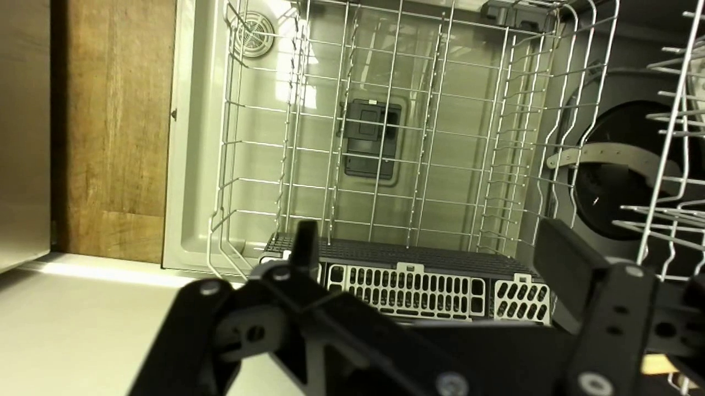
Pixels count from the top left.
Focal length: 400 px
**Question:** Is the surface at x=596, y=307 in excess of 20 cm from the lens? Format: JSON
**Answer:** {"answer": false}

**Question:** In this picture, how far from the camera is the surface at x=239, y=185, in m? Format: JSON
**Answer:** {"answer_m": 0.764}

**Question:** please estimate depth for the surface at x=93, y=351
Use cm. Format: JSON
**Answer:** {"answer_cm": 57.9}

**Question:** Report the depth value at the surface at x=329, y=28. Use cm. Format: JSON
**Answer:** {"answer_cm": 73.7}

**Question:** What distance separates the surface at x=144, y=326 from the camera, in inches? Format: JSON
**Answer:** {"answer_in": 26.1}

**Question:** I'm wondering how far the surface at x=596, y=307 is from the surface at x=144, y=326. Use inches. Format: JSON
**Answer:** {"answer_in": 28.3}

